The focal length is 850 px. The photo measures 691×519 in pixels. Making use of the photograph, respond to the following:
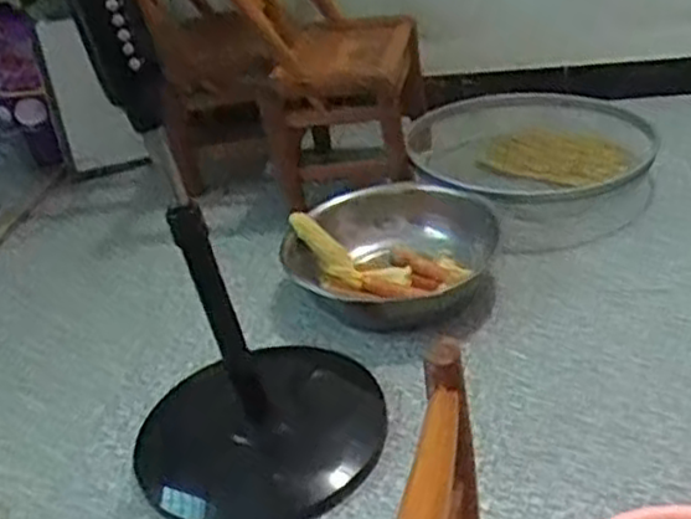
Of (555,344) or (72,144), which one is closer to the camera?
(555,344)

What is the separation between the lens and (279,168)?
1636 millimetres

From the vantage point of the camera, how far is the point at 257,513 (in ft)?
4.023

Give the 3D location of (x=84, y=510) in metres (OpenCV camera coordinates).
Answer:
(-0.348, 0.337, 1.155)

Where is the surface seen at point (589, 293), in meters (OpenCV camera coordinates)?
(0.405, 0.057, 1.385)

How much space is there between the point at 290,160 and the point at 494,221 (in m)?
0.408

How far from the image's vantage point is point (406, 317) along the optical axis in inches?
52.54

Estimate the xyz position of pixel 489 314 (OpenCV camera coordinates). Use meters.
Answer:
(0.231, 0.089, 1.349)

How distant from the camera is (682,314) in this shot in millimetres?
1323

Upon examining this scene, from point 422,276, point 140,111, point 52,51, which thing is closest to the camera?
point 140,111

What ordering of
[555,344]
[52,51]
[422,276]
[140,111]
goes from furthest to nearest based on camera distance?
[52,51]
[422,276]
[555,344]
[140,111]

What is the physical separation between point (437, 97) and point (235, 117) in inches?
19.76

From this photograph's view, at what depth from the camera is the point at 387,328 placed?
1.352 meters

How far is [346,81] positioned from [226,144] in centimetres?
29.1

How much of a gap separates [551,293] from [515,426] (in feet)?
0.995

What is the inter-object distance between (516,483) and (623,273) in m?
0.495

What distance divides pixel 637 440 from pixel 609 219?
0.509m

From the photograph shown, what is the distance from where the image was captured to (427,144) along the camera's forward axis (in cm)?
173.8

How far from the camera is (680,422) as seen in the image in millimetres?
1136

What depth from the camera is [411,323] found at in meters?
1.335

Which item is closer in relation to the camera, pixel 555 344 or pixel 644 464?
pixel 644 464

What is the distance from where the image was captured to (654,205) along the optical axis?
1562 mm

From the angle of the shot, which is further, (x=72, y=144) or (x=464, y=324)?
(x=72, y=144)
